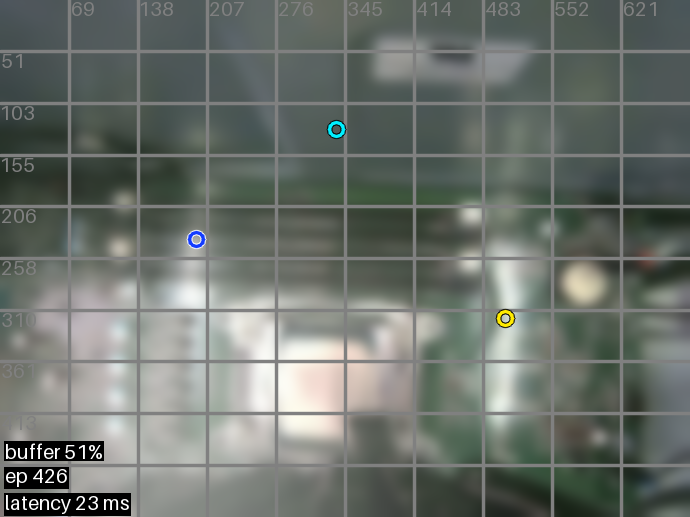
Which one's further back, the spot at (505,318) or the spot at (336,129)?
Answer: the spot at (505,318)
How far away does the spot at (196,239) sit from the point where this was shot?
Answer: approx. 19.5 centimeters
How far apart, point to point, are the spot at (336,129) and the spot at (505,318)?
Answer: approx. 11.8 centimeters
